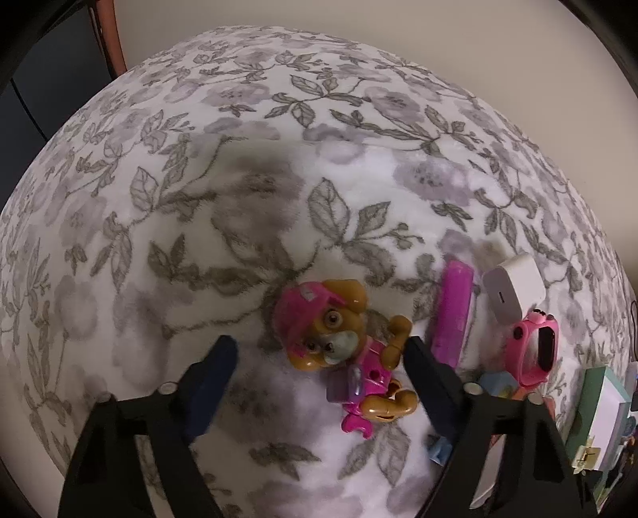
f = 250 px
extra camera distance the blanket at pixel 278,151 compared to the white charger at pixel 514,288: 0.044 metres
camera-to-dog toy at pixel 339,351 distance: 0.093 metres
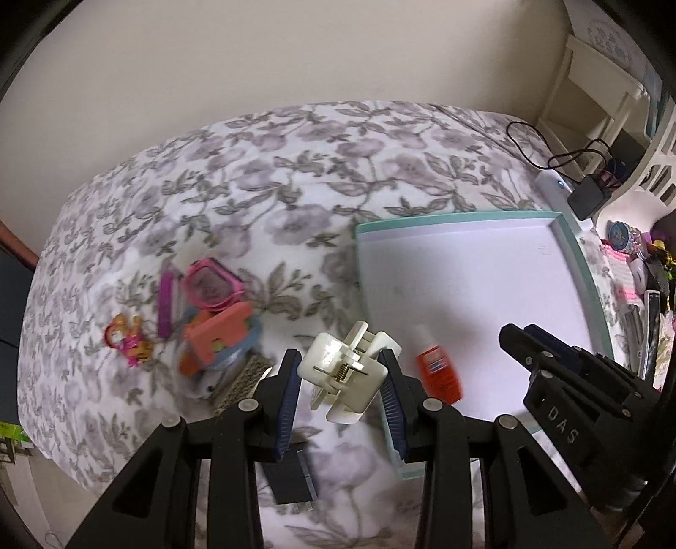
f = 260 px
camera-to-floral bedspread at pixel 262,186 distance: 0.308 metres
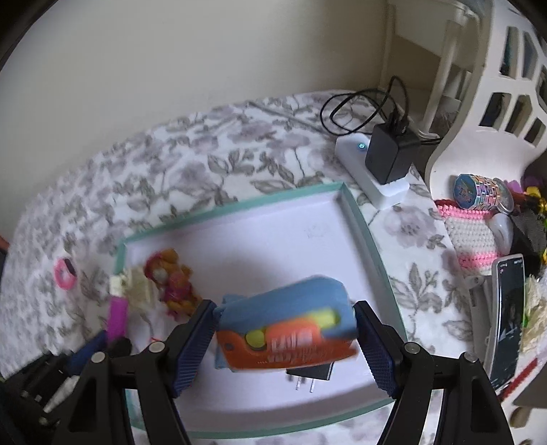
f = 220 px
camera-to-black plug adapter at pixel 310,373 distance: 0.145 metres
